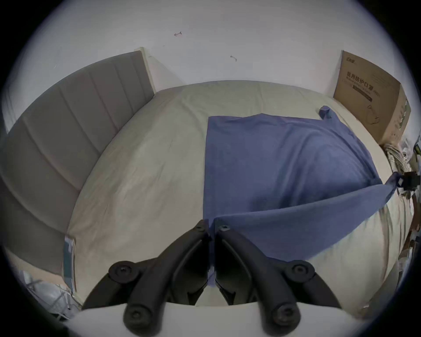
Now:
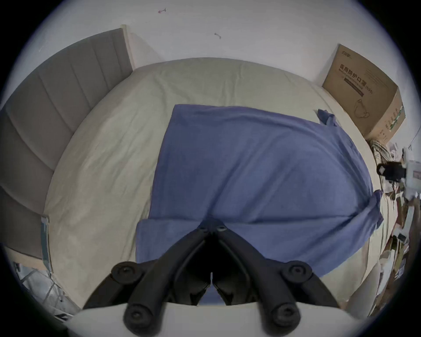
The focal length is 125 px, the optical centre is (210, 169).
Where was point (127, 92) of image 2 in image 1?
[155, 116]
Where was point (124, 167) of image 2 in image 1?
[170, 195]
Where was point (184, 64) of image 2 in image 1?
[205, 87]
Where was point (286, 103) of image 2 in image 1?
[307, 124]
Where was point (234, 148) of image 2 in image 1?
[274, 175]
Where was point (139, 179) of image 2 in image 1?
[189, 206]
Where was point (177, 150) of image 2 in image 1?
[223, 179]
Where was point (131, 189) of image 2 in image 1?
[181, 216]
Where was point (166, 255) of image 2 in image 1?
on the gripper
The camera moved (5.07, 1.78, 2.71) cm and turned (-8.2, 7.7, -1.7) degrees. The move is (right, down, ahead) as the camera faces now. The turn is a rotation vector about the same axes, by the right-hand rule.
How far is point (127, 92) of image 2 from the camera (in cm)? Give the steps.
In image 1: (155, 116)
Lens distortion: too large to triangulate
Depth by eye ~ 36.2 cm
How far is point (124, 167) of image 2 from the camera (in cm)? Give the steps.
In image 1: (170, 195)
Lens distortion: too large to triangulate
Depth by eye ~ 19.6 cm
